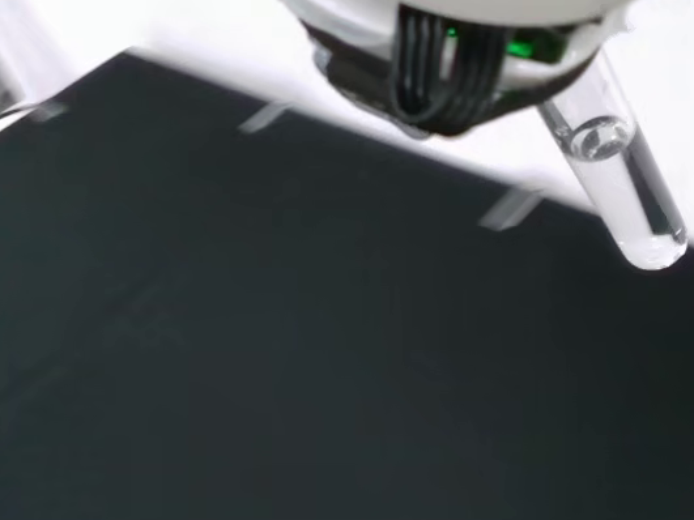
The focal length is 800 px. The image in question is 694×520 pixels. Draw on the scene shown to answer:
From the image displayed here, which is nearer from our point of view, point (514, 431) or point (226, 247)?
point (514, 431)

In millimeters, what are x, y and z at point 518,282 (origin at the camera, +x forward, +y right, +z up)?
(504, 108, -15)

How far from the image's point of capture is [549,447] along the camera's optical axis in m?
0.418

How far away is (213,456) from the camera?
469 millimetres

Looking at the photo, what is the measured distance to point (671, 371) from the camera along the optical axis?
432mm

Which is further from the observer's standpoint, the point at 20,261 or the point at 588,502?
the point at 20,261

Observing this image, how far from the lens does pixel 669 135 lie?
481 millimetres

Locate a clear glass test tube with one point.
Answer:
[618,177]

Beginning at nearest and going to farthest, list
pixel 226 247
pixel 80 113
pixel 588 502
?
pixel 588 502 < pixel 226 247 < pixel 80 113

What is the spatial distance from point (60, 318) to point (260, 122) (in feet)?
0.804

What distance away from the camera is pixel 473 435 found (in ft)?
1.427

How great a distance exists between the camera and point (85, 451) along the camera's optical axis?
496 millimetres

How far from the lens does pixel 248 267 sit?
58.0 cm

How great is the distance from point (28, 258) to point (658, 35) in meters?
0.495

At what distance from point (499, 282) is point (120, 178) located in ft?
1.200

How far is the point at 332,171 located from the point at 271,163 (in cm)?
6.0

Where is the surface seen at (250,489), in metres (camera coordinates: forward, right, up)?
(0.446, -0.053, -0.127)

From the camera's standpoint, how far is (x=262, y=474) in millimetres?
451
